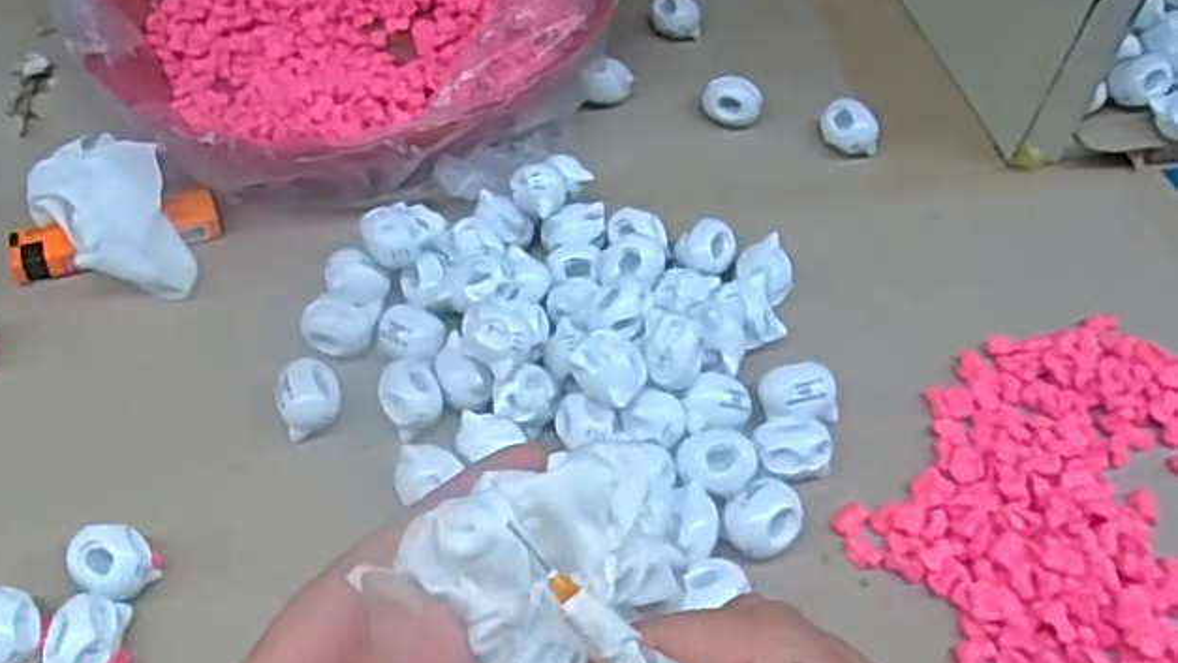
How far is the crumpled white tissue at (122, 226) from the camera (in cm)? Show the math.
Opposite edges: (34, 166), (190, 293)
Real span ~ 8.0 cm
Span in pixels = sqrt((190 - 34)**2 + (293 - 166)**2) = 201 px
Focal length ~ 1070 px
Distance from the camera = focal length * real span / span in pixels = 1070 * 8.0 / 201 = 42.6 cm
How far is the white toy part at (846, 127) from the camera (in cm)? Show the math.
Opposite edges: (819, 127), (880, 127)
Real span ~ 2.7 cm
Span in pixels = 880 - 819 = 61 px
Distance from the camera = focal length * real span / span in pixels = 1070 * 2.7 / 61 = 47.4 cm
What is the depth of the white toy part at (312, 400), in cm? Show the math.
Opposite edges: (306, 357), (306, 439)
Real span ~ 2.9 cm
Span in pixels = 439 - 357 = 82 px
Distance from the camera = focal length * real span / span in pixels = 1070 * 2.9 / 82 = 37.8 cm
